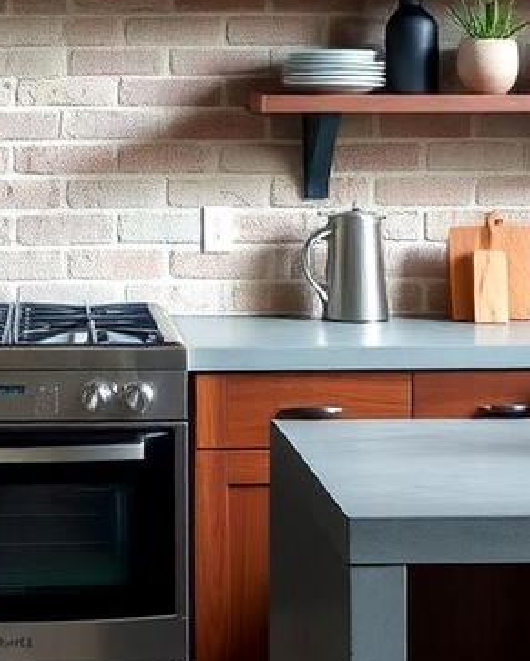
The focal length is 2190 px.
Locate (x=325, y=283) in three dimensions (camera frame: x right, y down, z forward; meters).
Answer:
(0.14, -0.11, 5.08)

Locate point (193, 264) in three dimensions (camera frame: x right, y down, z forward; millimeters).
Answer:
(-166, -154, 5138)

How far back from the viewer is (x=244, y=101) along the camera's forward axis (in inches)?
201

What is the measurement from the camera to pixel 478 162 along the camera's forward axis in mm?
5181

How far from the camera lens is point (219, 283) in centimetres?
514

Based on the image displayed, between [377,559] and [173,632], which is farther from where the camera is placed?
[173,632]

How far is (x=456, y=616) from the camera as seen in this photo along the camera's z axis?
9.87 feet

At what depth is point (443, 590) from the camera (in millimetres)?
3003

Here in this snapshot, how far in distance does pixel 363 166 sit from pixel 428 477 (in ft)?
8.13

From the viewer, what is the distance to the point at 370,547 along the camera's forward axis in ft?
8.20

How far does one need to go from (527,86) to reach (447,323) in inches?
23.4

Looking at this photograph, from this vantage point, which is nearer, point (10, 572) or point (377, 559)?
point (377, 559)

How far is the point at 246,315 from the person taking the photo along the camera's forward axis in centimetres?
513

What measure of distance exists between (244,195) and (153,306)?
351mm

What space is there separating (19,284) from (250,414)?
2.75 feet

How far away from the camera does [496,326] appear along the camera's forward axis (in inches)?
195

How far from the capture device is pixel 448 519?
2.50 meters

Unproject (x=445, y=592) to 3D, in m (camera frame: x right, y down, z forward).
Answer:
(0.25, 0.36, 3.00)

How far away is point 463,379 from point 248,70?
3.26ft

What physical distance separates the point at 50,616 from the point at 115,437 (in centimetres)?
39
